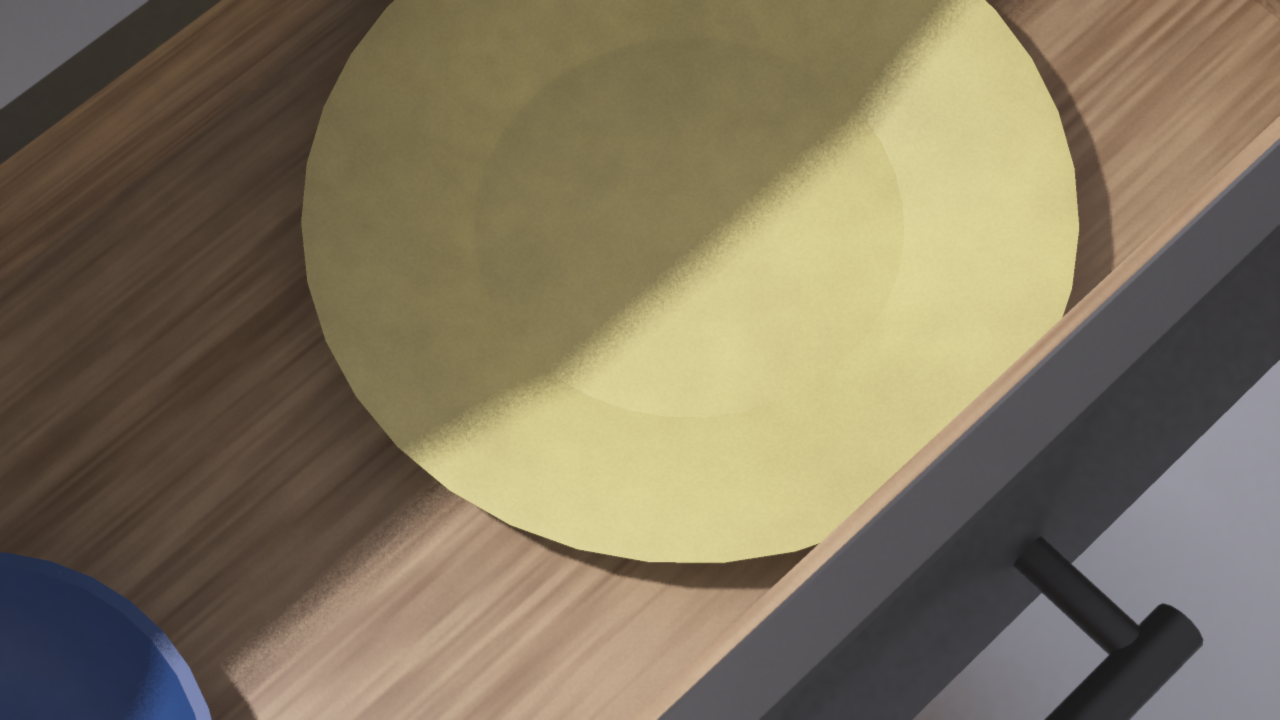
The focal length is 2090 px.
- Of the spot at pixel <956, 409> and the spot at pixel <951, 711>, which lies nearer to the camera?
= spot at pixel <956, 409>
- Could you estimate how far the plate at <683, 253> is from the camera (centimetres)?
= 50.2
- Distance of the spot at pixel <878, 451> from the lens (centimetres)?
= 47.0
